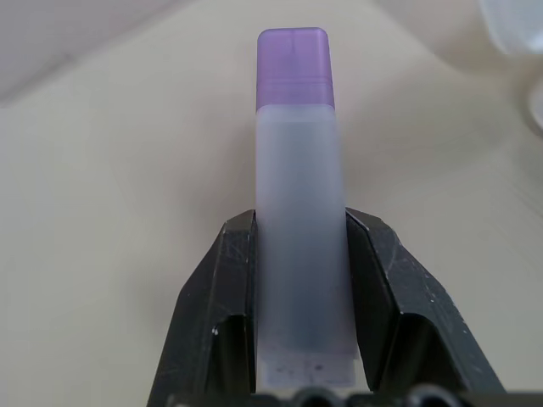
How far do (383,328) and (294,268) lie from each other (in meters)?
0.024

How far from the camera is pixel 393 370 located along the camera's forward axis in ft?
0.209

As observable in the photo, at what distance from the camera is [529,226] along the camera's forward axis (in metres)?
0.109

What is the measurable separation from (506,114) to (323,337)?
0.113 metres

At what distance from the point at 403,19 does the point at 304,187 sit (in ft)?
0.370

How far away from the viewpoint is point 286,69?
0.321 ft

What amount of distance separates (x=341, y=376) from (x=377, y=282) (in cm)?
2.7

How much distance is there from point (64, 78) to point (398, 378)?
0.601 feet

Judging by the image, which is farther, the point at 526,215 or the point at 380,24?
the point at 380,24

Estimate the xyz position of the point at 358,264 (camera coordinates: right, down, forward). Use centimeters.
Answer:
(1.9, 1.4, 7.5)

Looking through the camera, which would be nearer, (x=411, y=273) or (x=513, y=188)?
(x=411, y=273)

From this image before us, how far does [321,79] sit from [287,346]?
72 millimetres

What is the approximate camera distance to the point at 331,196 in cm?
8.6

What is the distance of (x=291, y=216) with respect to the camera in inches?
3.31

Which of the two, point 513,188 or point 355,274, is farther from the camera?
point 513,188

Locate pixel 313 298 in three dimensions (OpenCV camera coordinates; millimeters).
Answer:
(10, 22, 77)

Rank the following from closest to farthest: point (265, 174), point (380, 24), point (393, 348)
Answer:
point (393, 348) < point (265, 174) < point (380, 24)

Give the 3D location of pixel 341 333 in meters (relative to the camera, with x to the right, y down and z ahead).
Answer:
(0.016, 0.030, 0.076)

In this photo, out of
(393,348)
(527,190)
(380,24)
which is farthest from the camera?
(380,24)

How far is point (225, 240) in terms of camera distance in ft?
0.243

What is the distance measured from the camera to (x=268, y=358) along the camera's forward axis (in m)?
0.076

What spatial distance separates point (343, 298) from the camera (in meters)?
0.078

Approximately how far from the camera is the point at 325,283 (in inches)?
3.07
